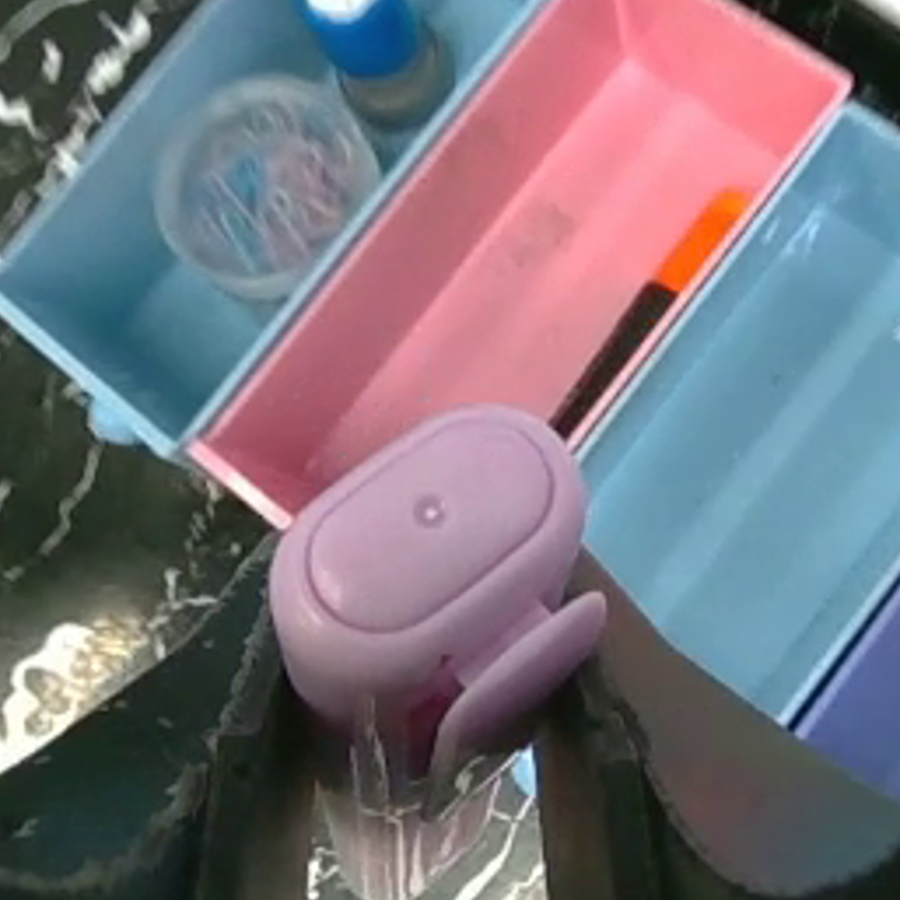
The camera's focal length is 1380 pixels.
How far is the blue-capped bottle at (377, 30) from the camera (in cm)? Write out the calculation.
Physical size ≈ 2.6 cm
Endpoints: (328, 55), (416, 11)
Apparent size = √((416 - 328)² + (55 - 11)²) = 98 px
Depth = focal length · physical size / apparent size = 1380 · 2.6 / 98 = 36.6 cm
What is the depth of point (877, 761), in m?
0.360
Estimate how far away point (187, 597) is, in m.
0.404
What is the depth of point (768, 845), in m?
0.070
